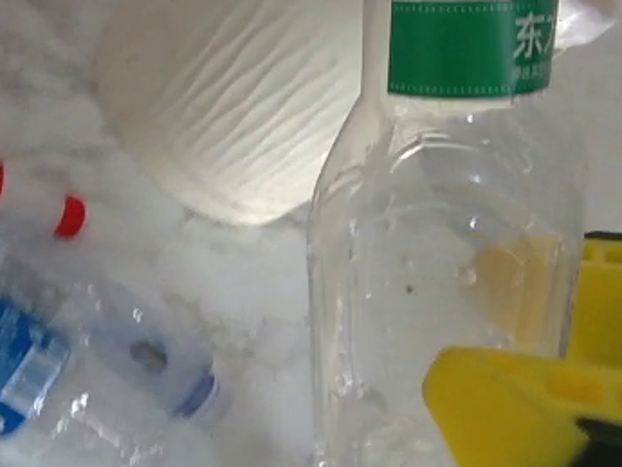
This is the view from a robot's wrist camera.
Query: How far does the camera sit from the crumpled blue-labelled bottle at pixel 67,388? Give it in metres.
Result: ~0.351 m
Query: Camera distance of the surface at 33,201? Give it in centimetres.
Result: ~41.9 cm
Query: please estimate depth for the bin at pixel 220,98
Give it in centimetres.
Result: ~47.3 cm
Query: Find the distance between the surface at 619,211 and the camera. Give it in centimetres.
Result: ~75.8 cm
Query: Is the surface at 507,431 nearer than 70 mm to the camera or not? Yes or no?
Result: no
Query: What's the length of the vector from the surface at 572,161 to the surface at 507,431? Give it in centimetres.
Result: ~6.0 cm
